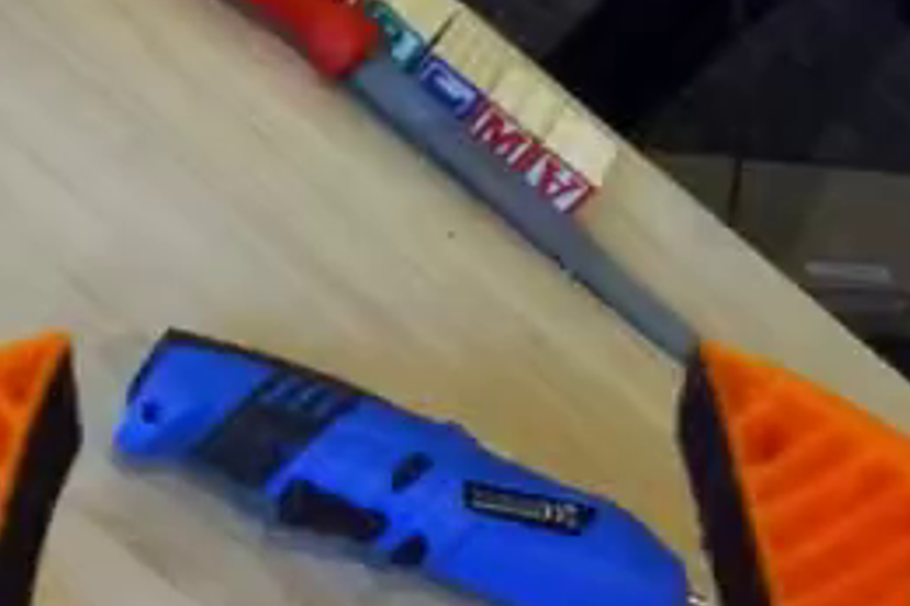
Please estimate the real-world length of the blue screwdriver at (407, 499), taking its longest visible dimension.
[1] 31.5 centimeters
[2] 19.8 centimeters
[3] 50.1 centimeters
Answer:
2
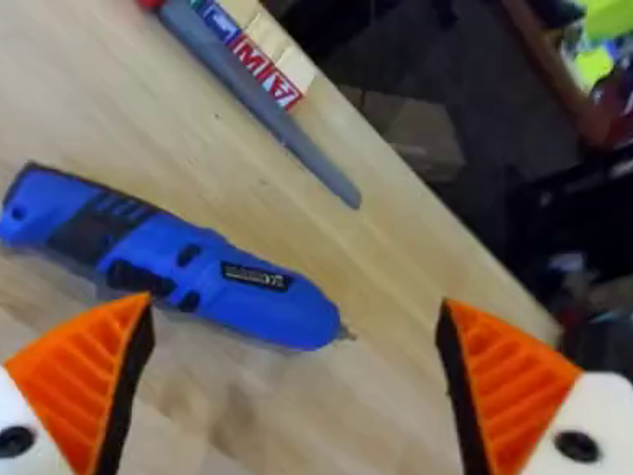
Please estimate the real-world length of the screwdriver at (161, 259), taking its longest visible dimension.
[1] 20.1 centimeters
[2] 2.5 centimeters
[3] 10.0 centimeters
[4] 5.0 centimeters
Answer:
1
